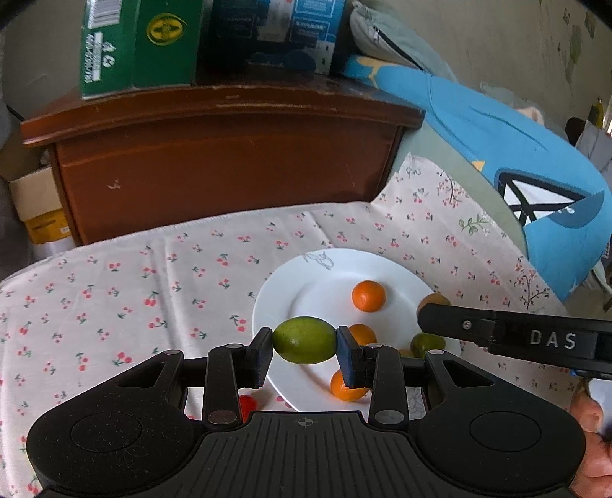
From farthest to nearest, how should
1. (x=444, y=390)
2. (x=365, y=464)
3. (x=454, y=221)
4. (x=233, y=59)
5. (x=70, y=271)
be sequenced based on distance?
(x=233, y=59) > (x=454, y=221) > (x=70, y=271) > (x=444, y=390) > (x=365, y=464)

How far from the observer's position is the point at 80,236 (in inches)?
10.37

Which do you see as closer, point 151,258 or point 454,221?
point 151,258

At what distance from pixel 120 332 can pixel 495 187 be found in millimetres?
422

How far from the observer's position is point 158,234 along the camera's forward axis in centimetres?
29.8

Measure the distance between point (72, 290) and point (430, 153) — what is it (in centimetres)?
47.6

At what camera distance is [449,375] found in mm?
76

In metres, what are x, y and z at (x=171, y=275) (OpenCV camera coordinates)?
(-0.137, 0.011, 0.267)

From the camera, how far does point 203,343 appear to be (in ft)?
0.734

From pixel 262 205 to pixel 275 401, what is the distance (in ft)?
0.806

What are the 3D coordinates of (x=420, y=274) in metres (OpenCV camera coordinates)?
(0.144, 0.013, 0.344)

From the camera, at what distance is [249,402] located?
18.5 centimetres

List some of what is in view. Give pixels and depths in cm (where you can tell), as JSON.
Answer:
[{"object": "blue plush shark", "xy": [516, 161], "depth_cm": 24.5}, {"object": "green oval fruit", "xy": [305, 339], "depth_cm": 14.4}, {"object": "blue carton", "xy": [275, 34], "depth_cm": 37.7}, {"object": "brown wooden cabinet", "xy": [229, 153], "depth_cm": 28.8}, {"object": "small red tomato", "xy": [248, 405]}, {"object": "green carton", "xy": [134, 41]}]

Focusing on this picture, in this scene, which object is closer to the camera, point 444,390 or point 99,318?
point 444,390

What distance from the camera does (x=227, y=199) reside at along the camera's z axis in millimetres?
332

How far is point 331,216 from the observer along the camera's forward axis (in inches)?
15.22

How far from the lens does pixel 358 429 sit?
54mm

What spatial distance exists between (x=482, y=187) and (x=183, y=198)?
35.8 centimetres
